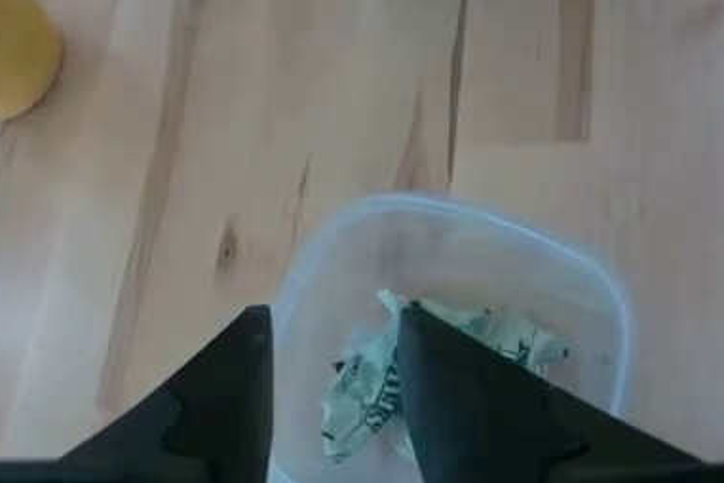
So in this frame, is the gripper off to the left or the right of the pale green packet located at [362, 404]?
Left
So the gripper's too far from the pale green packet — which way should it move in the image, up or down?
Down
